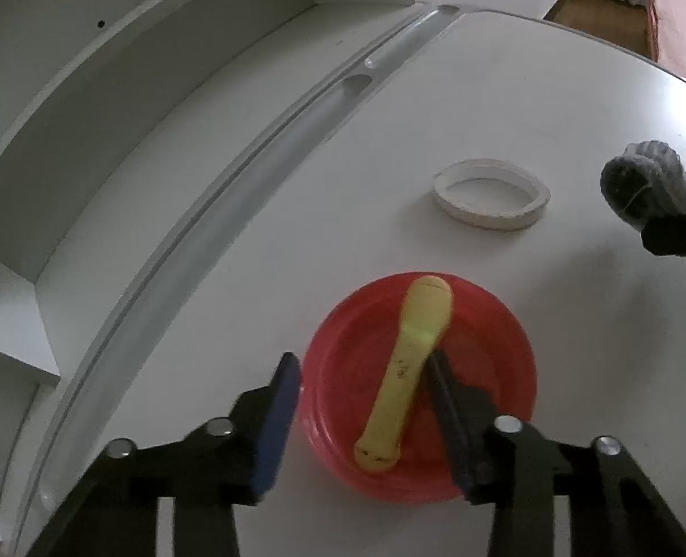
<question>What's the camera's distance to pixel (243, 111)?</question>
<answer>260 mm.</answer>
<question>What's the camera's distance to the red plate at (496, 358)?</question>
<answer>120 mm.</answer>
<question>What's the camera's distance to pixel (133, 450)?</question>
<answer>69 mm.</answer>
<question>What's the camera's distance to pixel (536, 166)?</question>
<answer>166 mm.</answer>
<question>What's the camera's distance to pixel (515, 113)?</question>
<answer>187 mm.</answer>
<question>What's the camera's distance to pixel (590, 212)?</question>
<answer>146 mm.</answer>
